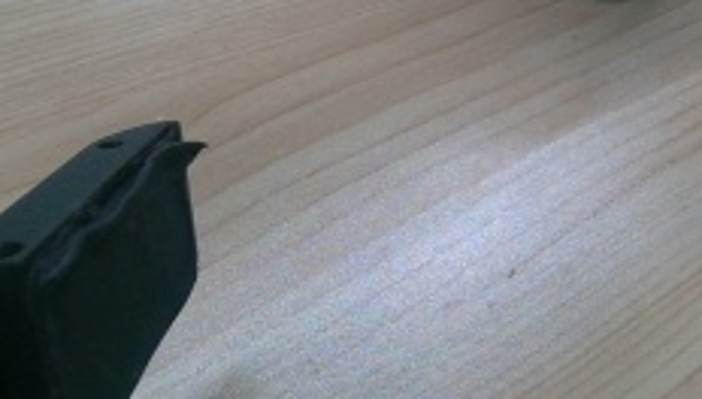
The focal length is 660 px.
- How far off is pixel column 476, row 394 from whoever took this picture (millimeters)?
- 135 millimeters.
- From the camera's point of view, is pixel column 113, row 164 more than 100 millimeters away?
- No.
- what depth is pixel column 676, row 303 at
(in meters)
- 0.148 meters.
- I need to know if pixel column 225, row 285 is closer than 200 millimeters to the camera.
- Yes.
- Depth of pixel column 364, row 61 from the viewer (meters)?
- 0.180 meters.
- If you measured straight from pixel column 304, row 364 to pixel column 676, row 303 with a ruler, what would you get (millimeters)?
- 87 millimeters.
